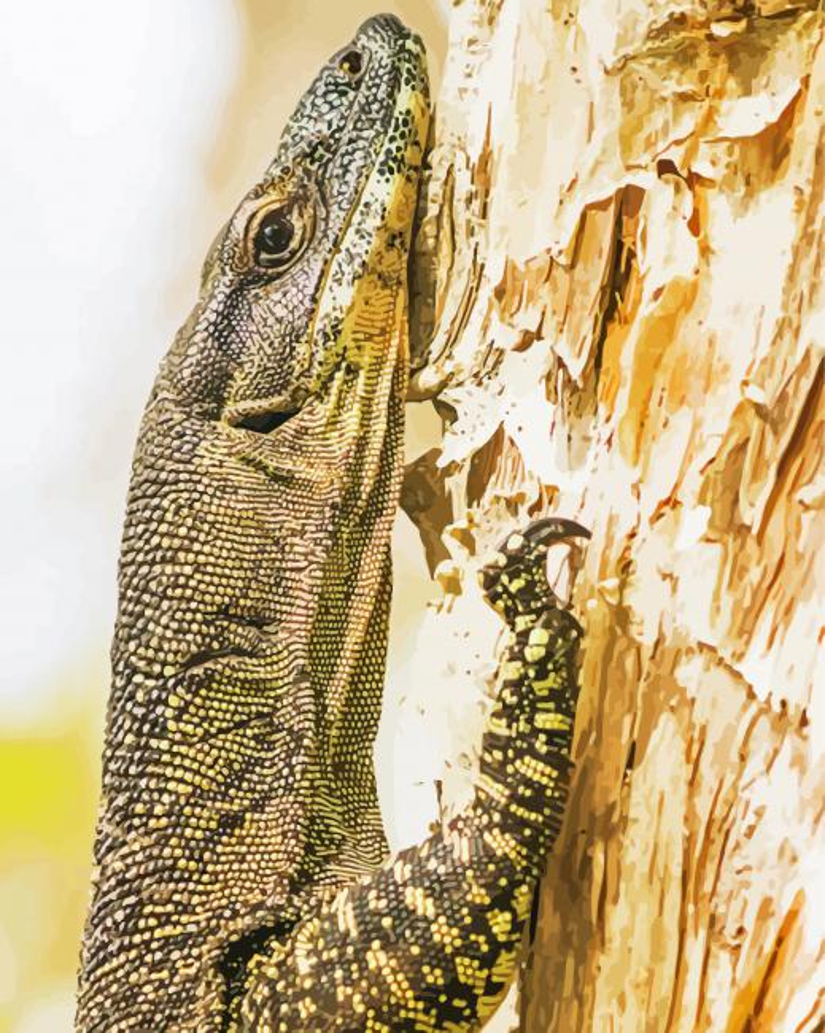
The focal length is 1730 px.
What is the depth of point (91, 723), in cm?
47.4
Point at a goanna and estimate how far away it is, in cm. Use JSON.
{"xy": [301, 628], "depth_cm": 38.5}
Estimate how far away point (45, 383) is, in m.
0.48
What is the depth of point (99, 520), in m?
0.48
